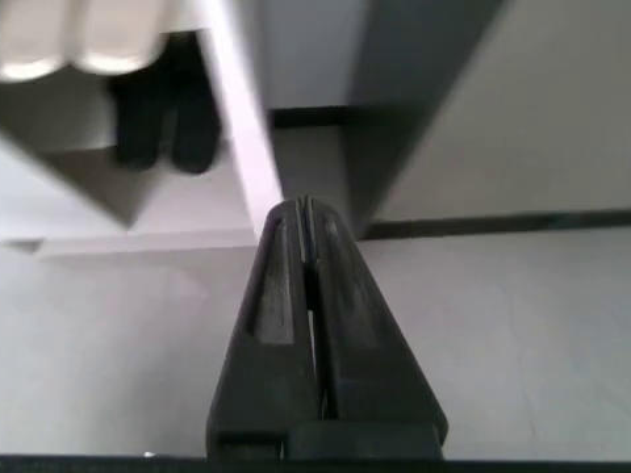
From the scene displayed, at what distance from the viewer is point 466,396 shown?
877mm

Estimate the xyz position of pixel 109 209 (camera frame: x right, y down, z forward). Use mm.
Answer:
(-389, -51, 775)

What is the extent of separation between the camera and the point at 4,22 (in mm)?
378

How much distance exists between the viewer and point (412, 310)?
903mm

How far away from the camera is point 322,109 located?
1024mm

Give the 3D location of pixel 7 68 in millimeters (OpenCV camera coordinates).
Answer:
(-289, -158, 372)

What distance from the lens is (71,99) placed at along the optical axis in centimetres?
64.1

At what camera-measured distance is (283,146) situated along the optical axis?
1053 mm

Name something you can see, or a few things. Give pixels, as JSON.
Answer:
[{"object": "open door", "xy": [242, 118]}]

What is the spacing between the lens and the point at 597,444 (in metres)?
0.891

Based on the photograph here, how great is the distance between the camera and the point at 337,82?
921 mm
